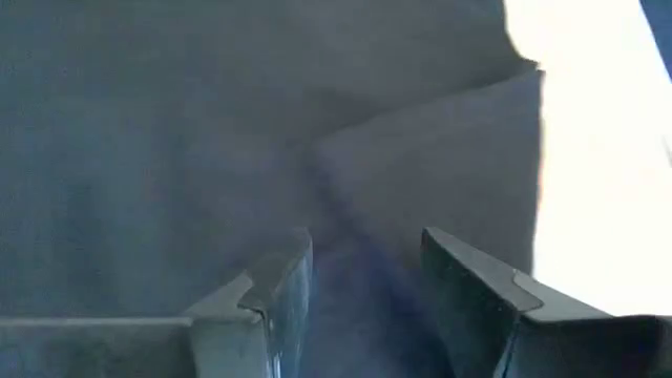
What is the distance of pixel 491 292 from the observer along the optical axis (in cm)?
6.8

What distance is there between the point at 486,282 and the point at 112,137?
5.54 inches

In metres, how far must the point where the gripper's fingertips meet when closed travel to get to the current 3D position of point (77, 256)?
0.10

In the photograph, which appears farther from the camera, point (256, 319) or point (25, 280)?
point (25, 280)

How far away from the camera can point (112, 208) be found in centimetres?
12.9

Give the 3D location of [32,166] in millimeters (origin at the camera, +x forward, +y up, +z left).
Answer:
(122, 9, 109)

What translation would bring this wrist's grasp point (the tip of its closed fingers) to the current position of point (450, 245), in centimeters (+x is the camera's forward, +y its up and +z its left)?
(-2.0, 0.4, -2.0)

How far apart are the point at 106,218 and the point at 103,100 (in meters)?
0.05

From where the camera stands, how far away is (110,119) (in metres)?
0.13

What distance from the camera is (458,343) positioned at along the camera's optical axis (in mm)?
83

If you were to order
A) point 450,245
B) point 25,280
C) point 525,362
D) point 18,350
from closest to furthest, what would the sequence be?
point 18,350, point 525,362, point 450,245, point 25,280

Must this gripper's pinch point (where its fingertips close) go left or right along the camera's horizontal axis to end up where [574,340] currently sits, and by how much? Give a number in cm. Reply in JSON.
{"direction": "right", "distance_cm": 2.4}

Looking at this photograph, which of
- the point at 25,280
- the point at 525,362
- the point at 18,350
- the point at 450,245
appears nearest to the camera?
the point at 18,350

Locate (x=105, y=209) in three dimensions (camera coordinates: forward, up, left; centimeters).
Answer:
(12.8, -0.7, 8.6)

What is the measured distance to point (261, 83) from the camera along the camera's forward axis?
0.16 m

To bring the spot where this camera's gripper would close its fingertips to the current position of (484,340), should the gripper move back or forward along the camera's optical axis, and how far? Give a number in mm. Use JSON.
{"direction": "back", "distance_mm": 38}

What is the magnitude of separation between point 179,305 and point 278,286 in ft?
0.27

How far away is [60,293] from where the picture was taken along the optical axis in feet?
0.38

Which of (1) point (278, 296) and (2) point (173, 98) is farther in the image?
(2) point (173, 98)

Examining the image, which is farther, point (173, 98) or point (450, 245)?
point (173, 98)

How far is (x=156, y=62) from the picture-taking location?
14.5 centimetres

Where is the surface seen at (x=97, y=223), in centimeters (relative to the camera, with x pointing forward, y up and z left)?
(12.6, -1.2, 8.8)

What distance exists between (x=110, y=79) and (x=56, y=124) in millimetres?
27

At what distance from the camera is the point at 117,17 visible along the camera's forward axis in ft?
0.46

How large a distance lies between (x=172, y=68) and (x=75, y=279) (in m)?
0.09

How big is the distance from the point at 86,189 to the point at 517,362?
14.6 cm

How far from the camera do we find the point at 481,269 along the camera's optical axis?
75mm
